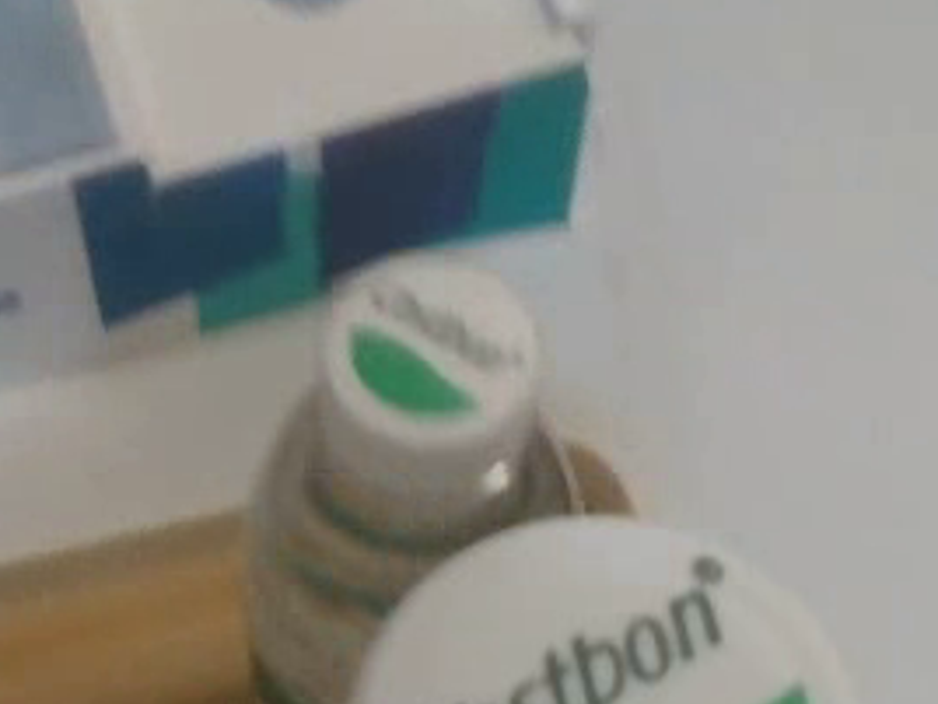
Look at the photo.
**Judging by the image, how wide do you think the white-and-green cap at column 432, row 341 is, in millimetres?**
31 millimetres.

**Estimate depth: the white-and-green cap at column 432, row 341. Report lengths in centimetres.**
30.5 centimetres.

